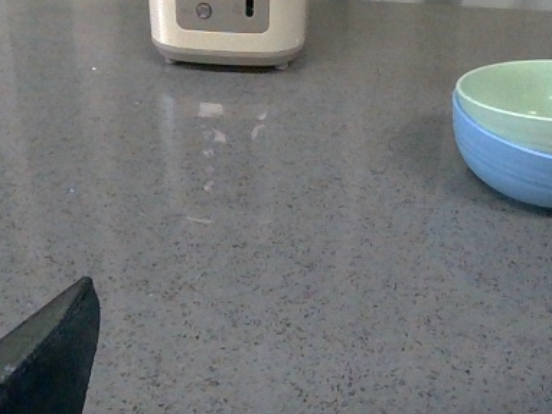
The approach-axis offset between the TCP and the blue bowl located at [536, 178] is 8.8 in.
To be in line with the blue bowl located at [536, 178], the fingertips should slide 5.8 in right.
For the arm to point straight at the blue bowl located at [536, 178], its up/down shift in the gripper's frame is 4.1 in down.
